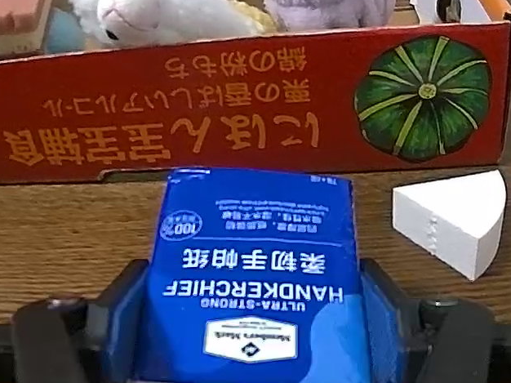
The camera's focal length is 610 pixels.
Question: For grasp planning: is the width of the green pumpkin graphic less than 0.08 meters?
Answer: yes

Question: In camera terms, the target is the blue tissue pack at <257, 276>: what left/right, up/down and forward/back move should the green pumpkin graphic at <422, 102> make to get there? In metres, please.
Answer: 0.070 to the left, 0.043 down, 0.119 back

Question: Would carrying the red cardboard box at <171, 129> to the blue tissue pack move it farther from the camera or closer to the camera?
Answer: closer

Question: If the red cardboard box at <171, 129> were slid to the blue tissue pack, which way would it move in the image, down or up?
Answer: down

